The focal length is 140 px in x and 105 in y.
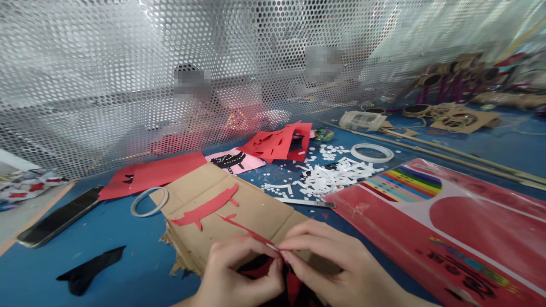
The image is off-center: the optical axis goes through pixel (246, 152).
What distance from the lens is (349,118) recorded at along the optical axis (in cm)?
48.8

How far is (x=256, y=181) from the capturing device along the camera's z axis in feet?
1.118

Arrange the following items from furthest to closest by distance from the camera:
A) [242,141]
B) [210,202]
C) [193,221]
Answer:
[242,141], [210,202], [193,221]

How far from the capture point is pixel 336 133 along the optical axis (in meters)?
0.502

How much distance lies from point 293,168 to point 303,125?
0.164 metres

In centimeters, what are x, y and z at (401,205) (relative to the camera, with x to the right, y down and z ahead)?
(28.2, 12.8, 24.6)

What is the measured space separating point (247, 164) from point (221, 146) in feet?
0.589

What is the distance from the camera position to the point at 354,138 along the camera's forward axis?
1.523ft

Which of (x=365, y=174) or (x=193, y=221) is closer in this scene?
(x=193, y=221)

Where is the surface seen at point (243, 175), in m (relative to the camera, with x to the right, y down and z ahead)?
(-0.007, 0.083, 0.365)

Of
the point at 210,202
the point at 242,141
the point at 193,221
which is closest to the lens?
the point at 193,221

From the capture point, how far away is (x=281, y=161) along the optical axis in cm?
39.6

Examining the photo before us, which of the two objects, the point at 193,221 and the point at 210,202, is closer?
the point at 193,221

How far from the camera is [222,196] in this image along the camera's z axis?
12.11 inches

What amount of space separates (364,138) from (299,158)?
0.881ft

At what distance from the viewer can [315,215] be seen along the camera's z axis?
0.825 feet

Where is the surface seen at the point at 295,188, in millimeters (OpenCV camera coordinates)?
(112, 111, 308)

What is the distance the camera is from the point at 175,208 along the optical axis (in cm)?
29.6

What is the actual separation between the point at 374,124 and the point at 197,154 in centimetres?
61.9

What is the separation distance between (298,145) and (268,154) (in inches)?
5.22

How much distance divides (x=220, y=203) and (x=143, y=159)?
375 millimetres

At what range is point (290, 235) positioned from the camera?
0.150 metres
